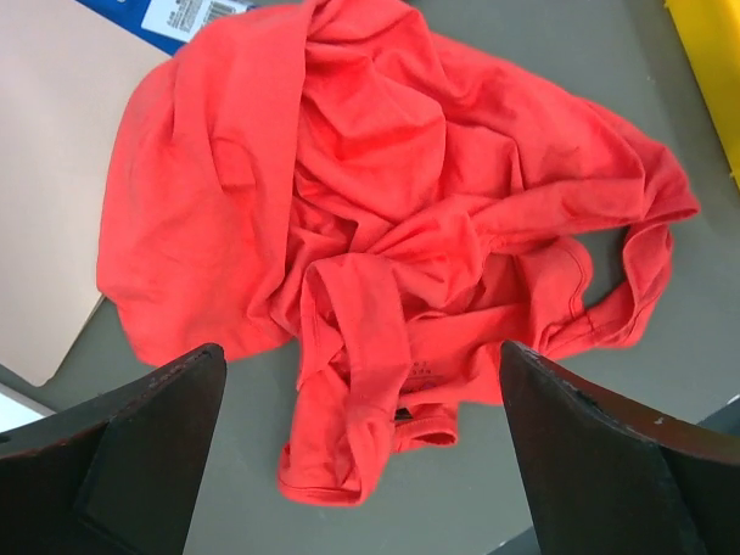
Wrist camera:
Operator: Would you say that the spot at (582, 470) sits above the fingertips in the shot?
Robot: no
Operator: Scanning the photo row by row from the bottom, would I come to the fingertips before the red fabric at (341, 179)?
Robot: yes
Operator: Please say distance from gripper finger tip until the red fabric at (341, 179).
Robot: 6.6 inches
